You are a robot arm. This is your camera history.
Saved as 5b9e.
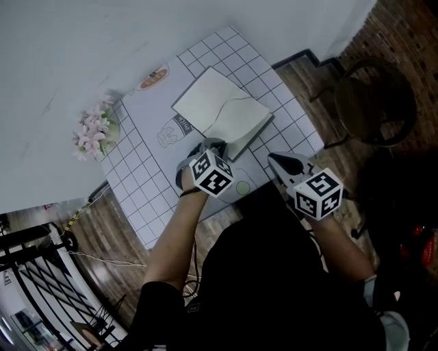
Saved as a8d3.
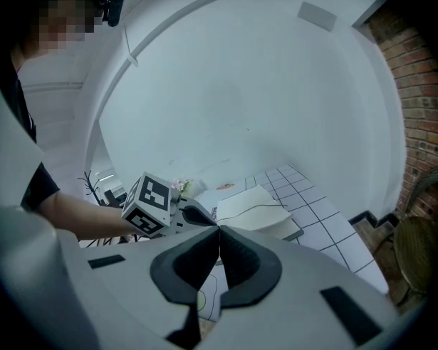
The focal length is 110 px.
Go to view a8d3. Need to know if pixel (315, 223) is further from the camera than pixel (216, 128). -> no
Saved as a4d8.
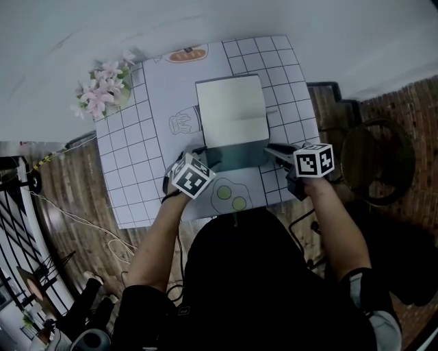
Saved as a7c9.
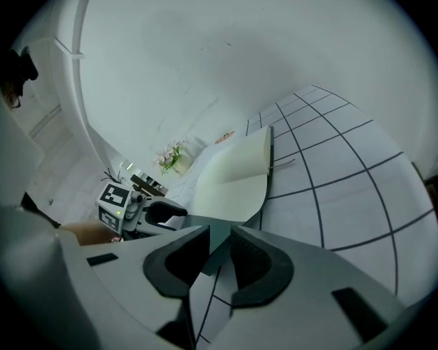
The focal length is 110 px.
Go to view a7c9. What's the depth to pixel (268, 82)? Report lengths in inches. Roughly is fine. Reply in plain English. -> It's about 11 in away.
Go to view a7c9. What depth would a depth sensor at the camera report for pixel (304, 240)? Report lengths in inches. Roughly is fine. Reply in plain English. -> It's roughly 3 in from the lens.
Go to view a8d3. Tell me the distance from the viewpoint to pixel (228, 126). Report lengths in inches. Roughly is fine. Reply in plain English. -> The depth is 23 in.
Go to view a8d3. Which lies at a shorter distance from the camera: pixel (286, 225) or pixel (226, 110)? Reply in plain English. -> Pixel (286, 225) is nearer the lens.
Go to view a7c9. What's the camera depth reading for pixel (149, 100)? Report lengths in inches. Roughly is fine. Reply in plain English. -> I'd say 18 in.
